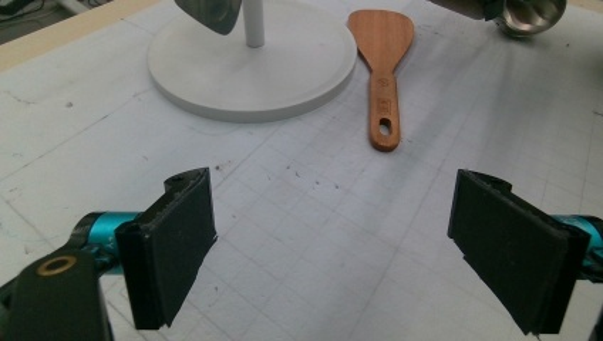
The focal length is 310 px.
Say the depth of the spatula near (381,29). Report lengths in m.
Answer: 0.346
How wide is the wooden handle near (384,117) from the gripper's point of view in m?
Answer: 0.023
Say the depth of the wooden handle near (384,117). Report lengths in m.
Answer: 0.258
